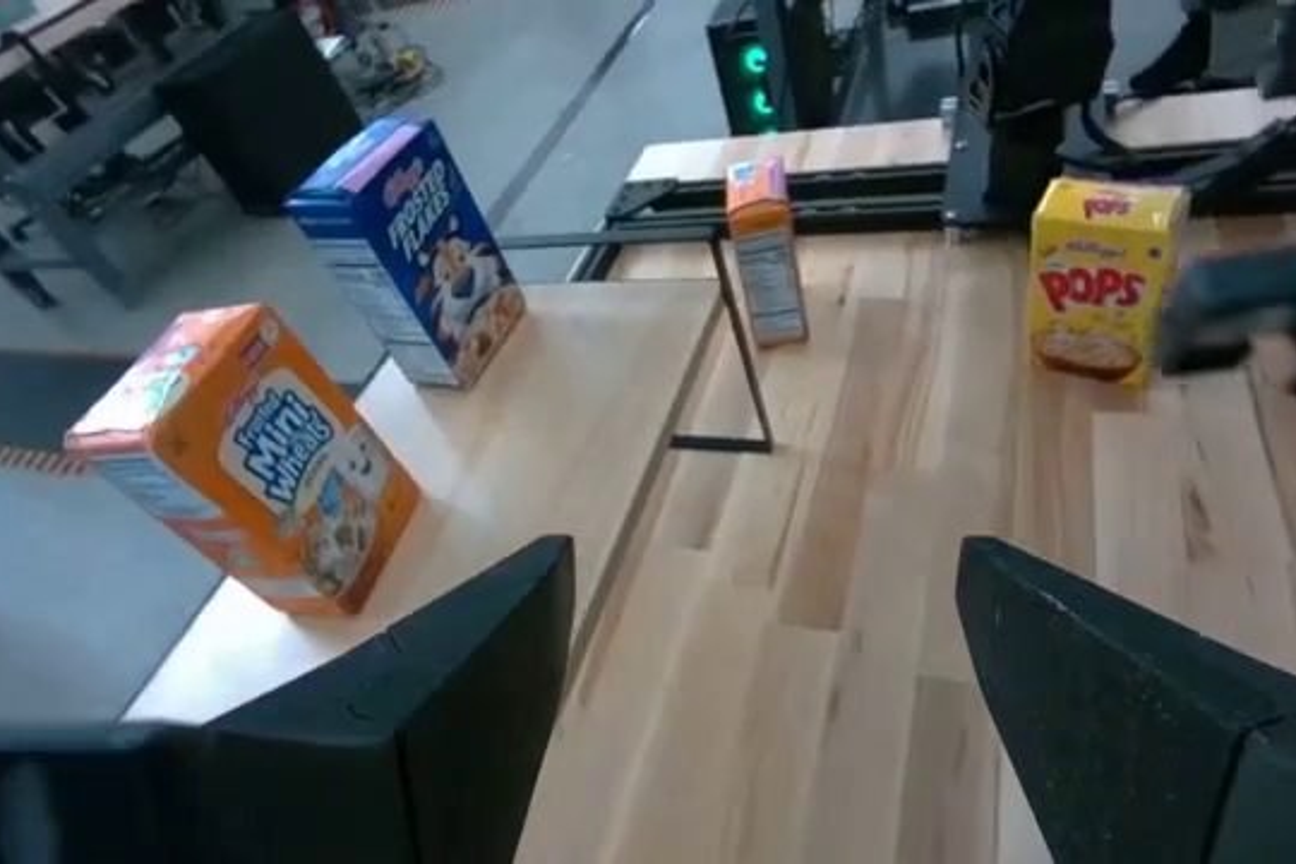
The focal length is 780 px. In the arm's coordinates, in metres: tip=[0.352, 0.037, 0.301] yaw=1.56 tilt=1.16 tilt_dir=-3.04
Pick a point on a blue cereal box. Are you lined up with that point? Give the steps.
Blue cereal box: pixel (382, 207)
Spot straight below the gripper: below the image
Error right in the image ≈ -0.175 m
Error up in the image ≈ 0.267 m
Image right, in the arm's axes = (cos(yaw), sin(yaw)) = (cos(1.56), sin(1.56)) = (0.011, 1.000)
Image up, in the arm's axes = (-sin(yaw), cos(yaw)) = (-1.000, 0.011)
Move = error right · image right + error up · image up = -0.175 · (0.011, 1.000) + 0.267 · (-1.000, 0.011) = (-0.269, -0.172) m
Goal = tip + move = (0.352, 0.037) + (-0.269, -0.172) = (0.083, -0.135) m
Distance to move = √((-0.269)² + (-0.172)²) = 0.319 m
Lined up (within 0.02 m)? 0.319 ≥ 0.02, so no
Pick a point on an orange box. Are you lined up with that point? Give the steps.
Orange box: pixel (229, 435)
Spot straight below the gripper: below the image
Error right in the image ≈ -0.206 m
Error up in the image ≈ 0.140 m
Image right, in the arm's axes = (cos(yaw), sin(yaw)) = (cos(1.56), sin(1.56)) = (0.011, 1.000)
Image up, in the arm's axes = (-sin(yaw), cos(yaw)) = (-1.000, 0.011)
Move = error right · image right + error up · image up = -0.206 · (0.011, 1.000) + 0.140 · (-1.000, 0.011) = (-0.142, -0.204) m
Goal = tip + move = (0.352, 0.037) + (-0.142, -0.204) = (0.210, -0.167) m
Distance to move = √((-0.142)² + (-0.204)²) = 0.249 m
Lined up (within 0.02 m)? 0.249 ≥ 0.02, so no
